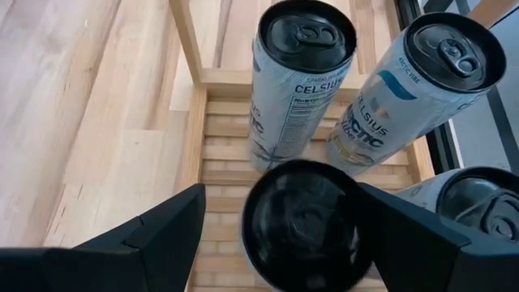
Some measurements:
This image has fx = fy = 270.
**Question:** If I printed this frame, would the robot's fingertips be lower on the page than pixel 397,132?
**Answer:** Yes

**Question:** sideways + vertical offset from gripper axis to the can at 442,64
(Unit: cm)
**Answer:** 9.0 cm to the right / 4.8 cm up

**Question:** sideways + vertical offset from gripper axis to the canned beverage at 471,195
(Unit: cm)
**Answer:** 8.6 cm to the right / 0.5 cm down

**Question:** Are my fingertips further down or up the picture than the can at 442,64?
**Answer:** Down

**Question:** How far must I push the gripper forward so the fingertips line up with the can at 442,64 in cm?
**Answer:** Approximately 5.4 cm

